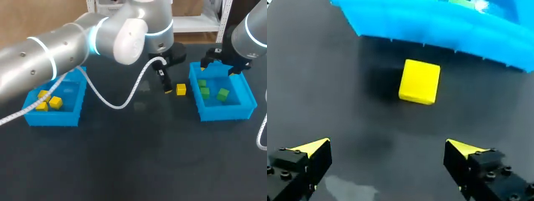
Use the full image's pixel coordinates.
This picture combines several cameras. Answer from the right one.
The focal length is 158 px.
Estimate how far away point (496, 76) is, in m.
0.15
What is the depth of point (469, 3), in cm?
12.8
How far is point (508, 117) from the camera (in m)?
0.14
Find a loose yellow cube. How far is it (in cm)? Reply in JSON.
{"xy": [419, 82], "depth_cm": 12.6}
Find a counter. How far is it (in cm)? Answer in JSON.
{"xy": [327, 96], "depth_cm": 16.3}
